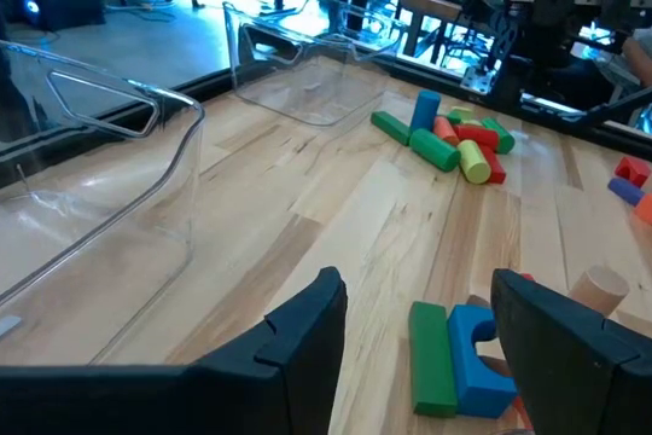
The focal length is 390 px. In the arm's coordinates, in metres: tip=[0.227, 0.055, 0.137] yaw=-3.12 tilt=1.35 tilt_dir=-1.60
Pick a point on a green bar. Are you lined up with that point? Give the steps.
Green bar: at (434, 358)
Where the gripper would land if lowered straight down: below the image
Gap right in the image: about 0.048 m
Gap up in the image: about 0.077 m
Image right, in the arm's axes = (cos(yaw), sin(yaw)) = (cos(-3.12), sin(-3.12)) = (-1.000, -0.022)
Image up, in the arm's axes = (-sin(yaw), cos(yaw)) = (0.022, -1.000)
Move = gap right * image right + gap up * image up = 0.048 * (-1.000, -0.022) + 0.077 * (0.022, -1.000) = (-0.046, -0.078) m
Goal = tip + move = (0.227, 0.055) + (-0.046, -0.078) = (0.181, -0.023) m
Distance to move = sqrt((-0.046)^2 + (-0.078)^2) = 0.091 m
Lined up (within 0.02 m)? 0.091 >= 0.02, so no
